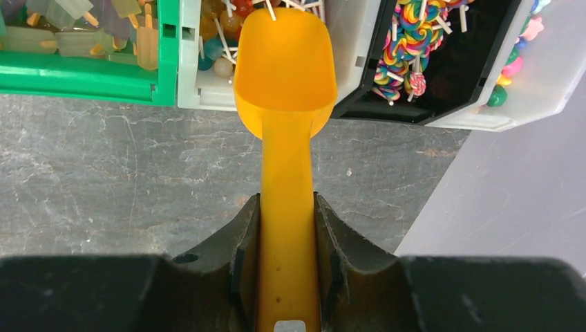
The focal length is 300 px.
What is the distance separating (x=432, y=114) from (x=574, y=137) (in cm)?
17.7

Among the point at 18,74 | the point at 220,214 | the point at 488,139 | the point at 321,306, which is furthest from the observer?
the point at 488,139

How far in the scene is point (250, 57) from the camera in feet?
0.53

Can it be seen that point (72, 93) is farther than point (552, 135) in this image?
No

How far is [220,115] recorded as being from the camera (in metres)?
0.27

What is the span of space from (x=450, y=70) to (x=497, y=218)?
0.21 metres

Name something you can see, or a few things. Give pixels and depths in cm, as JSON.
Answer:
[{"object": "empty orange scoop", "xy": [285, 83], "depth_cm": 15.5}]

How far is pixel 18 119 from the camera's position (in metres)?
0.22

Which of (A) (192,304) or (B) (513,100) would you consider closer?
(A) (192,304)

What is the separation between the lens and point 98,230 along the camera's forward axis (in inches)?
11.10

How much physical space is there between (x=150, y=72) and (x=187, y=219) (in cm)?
15.8

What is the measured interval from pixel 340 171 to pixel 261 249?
241 mm

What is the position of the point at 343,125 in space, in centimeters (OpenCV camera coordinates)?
(5.4, -4.4, 31.5)

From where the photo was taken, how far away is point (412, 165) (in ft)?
1.24

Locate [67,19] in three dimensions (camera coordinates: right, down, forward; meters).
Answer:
(-0.144, -0.095, 0.190)

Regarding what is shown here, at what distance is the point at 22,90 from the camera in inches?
7.34

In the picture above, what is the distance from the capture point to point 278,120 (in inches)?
5.62

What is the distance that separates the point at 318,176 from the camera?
0.34 metres
